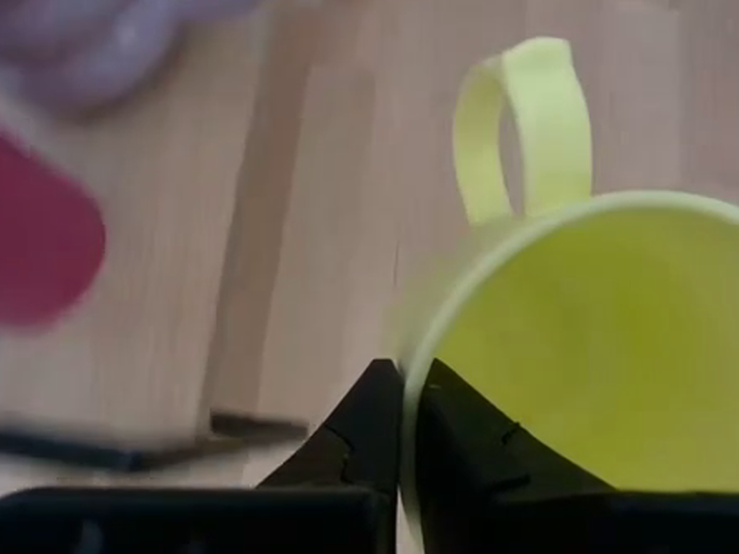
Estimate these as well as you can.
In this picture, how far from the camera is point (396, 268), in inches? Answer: It's about 13.2 inches away.
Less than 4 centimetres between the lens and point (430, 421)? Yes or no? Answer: No
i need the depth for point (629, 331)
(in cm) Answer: 14.2 centimetres from the camera.
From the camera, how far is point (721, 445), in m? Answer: Around 0.123 metres.
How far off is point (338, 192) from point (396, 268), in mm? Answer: Just about 65 millimetres.
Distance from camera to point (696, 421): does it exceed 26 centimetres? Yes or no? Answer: No
